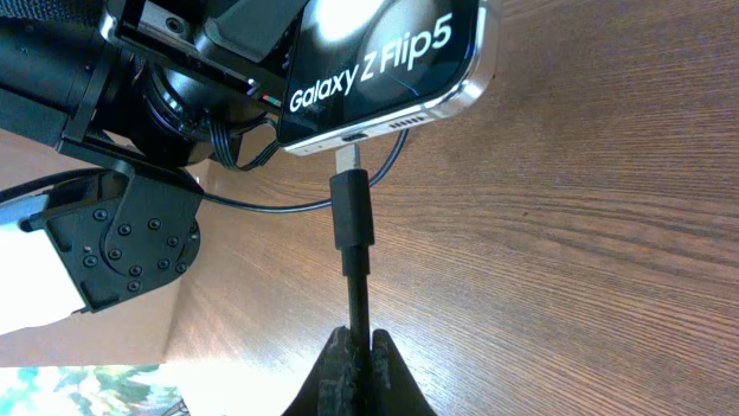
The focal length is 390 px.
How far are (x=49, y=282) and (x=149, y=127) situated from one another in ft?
0.303

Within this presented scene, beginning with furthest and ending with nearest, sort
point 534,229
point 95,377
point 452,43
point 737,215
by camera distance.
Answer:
point 95,377 → point 534,229 → point 737,215 → point 452,43

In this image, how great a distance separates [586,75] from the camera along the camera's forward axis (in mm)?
243

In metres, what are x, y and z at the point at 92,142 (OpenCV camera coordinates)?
(-0.144, -0.034, 0.197)

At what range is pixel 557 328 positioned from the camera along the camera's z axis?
22.5cm

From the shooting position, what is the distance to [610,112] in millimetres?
227

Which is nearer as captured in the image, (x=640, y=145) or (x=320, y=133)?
(x=320, y=133)

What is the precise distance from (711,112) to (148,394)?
133.39 inches

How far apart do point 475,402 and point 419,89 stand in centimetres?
24.3

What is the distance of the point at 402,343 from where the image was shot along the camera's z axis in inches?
12.36

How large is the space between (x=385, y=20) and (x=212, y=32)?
70 millimetres

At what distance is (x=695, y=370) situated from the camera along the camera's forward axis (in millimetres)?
176

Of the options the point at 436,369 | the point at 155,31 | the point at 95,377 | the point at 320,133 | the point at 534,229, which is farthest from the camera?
the point at 95,377

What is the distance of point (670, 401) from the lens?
180 millimetres

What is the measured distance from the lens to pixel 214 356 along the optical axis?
60.6cm

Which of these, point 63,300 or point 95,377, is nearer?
point 63,300

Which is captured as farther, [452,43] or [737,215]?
[737,215]

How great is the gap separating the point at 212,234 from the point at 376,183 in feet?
1.557

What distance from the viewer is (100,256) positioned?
19.8 cm

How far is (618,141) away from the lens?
0.724ft

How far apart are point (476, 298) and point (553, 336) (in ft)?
0.186

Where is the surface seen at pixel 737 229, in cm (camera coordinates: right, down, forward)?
(16.8, 1.0, 17.5)

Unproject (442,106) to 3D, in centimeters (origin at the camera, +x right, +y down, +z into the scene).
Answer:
(1.4, -2.0, 7.4)
